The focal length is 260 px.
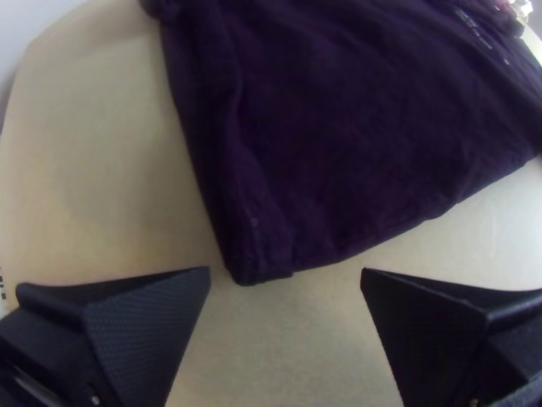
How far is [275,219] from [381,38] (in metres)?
0.207

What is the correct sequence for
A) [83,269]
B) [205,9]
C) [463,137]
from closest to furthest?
[83,269] < [463,137] < [205,9]

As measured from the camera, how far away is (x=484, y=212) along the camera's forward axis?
0.159m

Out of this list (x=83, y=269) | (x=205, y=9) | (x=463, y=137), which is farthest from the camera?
(x=205, y=9)

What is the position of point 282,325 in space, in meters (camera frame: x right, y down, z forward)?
(0.006, 0.070, 0.139)

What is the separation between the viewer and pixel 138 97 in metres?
0.184

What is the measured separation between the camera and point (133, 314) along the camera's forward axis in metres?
0.055

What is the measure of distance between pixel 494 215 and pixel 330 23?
0.229 m

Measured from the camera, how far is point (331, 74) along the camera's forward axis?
0.182 m

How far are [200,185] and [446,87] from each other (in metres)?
0.231

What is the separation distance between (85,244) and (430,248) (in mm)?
243

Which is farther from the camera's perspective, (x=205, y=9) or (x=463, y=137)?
(x=205, y=9)

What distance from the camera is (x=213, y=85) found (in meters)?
0.172

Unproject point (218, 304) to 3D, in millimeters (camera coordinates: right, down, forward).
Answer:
(-31, 59, 142)

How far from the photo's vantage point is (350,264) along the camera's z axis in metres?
0.149

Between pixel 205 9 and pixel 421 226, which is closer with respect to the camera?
pixel 421 226

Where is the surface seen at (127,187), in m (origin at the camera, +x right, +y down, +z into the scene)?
(-0.100, -0.012, 0.162)

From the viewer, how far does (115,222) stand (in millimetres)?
155

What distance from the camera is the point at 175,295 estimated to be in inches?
3.07

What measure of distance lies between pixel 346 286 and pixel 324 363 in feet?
0.164

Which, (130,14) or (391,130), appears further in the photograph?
(130,14)

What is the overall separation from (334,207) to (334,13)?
0.200 metres

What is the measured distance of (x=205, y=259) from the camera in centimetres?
14.9
